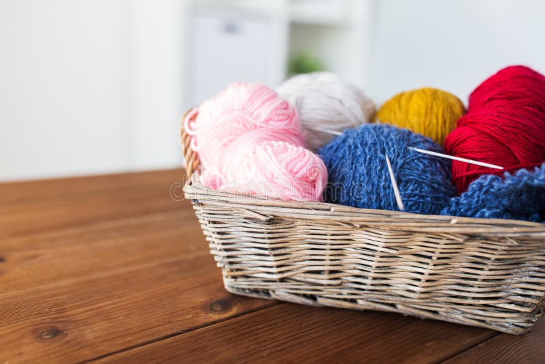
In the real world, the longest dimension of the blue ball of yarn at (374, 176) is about 104mm.
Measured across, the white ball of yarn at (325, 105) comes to 89mm.
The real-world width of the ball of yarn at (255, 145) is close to 85mm.
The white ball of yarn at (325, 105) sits 655mm from the camera.
